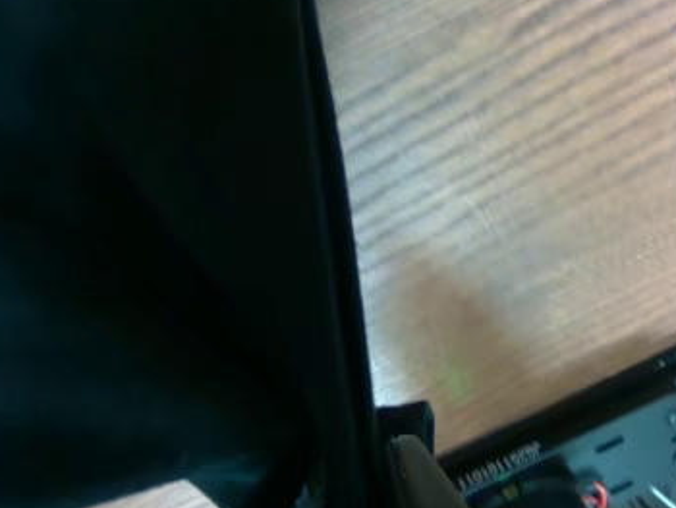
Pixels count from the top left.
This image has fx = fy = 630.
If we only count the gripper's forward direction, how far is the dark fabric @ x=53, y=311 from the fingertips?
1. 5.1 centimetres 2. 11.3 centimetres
2
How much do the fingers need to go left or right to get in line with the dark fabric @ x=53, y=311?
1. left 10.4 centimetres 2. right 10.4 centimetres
1
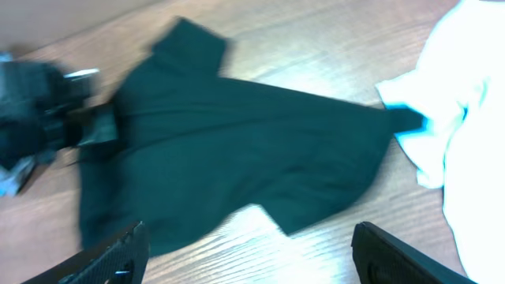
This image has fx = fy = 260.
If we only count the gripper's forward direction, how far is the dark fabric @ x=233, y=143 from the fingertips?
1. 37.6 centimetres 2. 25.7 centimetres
1
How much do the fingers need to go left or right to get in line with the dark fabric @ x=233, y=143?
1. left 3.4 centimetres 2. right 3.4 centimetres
1
